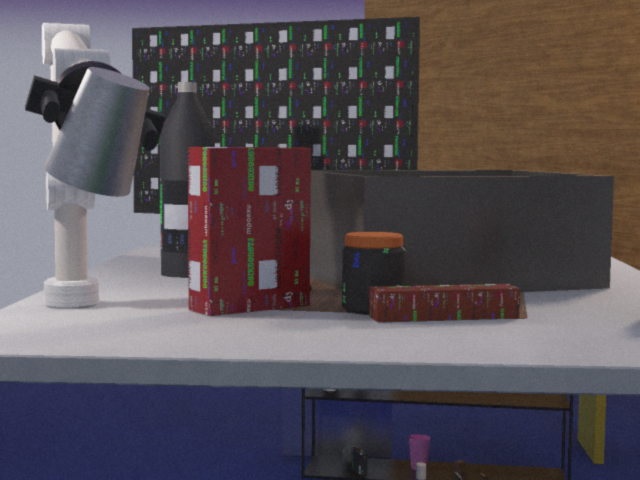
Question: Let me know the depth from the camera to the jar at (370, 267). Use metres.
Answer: 1.29 m

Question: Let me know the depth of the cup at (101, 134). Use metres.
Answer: 0.90 m

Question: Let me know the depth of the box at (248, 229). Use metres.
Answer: 1.30 m

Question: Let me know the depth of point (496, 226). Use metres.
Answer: 1.49 m

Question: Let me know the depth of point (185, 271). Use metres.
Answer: 1.64 m

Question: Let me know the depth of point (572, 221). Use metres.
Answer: 1.53 m

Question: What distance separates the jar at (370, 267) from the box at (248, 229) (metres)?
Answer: 0.16 m

